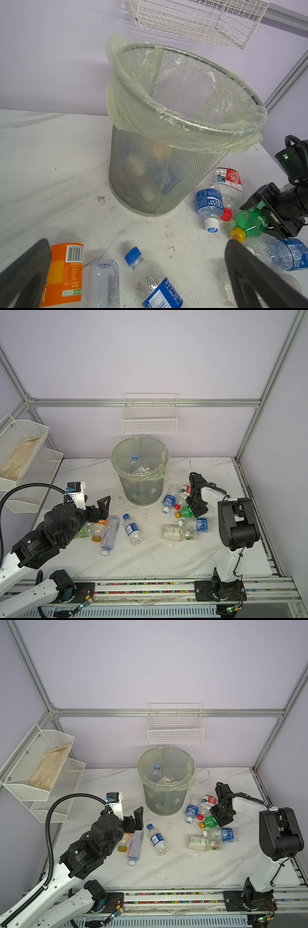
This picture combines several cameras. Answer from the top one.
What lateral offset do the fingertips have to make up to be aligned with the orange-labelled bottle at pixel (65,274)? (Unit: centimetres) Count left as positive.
11.3
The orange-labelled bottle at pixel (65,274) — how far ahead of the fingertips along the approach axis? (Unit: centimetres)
9.4
